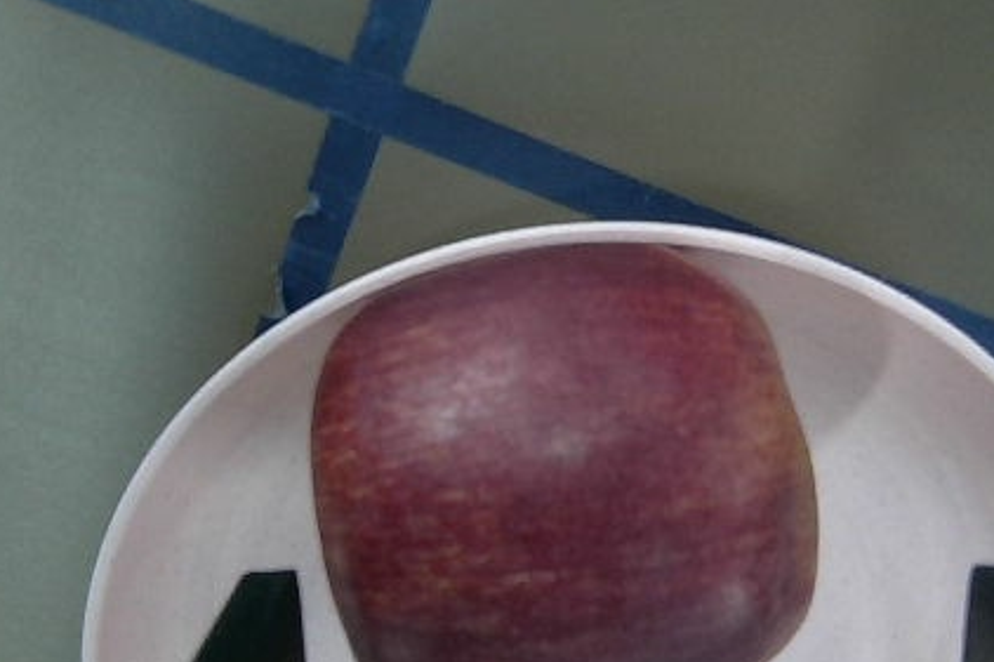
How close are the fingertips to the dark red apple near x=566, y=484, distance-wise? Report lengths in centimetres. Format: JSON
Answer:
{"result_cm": 3.2}
